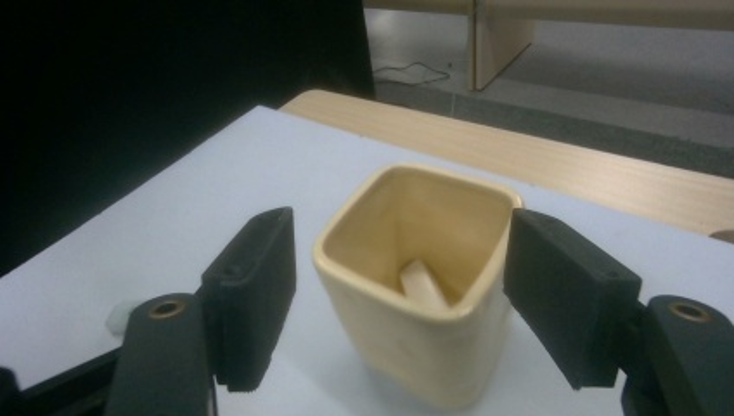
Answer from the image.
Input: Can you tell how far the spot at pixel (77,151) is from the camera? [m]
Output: roughly 0.796 m
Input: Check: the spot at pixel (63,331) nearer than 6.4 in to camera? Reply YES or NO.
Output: NO
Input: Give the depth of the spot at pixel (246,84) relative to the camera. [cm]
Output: roughly 107.8 cm
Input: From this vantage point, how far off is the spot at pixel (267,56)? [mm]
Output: roughly 1109 mm
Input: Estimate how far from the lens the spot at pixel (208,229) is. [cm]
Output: roughly 37.5 cm
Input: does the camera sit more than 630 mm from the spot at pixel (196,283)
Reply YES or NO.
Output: NO
